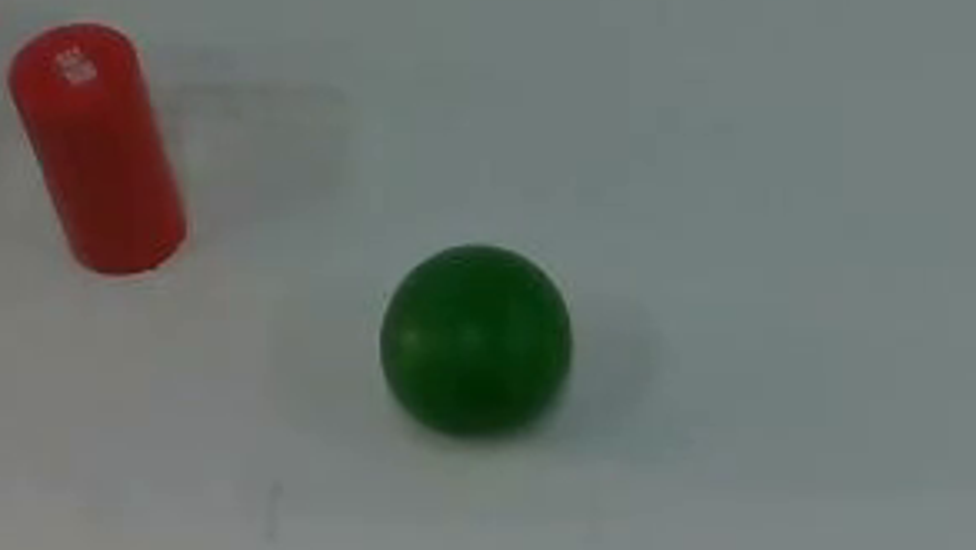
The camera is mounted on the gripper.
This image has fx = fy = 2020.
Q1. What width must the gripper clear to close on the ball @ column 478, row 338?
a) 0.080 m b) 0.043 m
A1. b)

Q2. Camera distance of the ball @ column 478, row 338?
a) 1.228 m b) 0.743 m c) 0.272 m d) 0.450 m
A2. d)

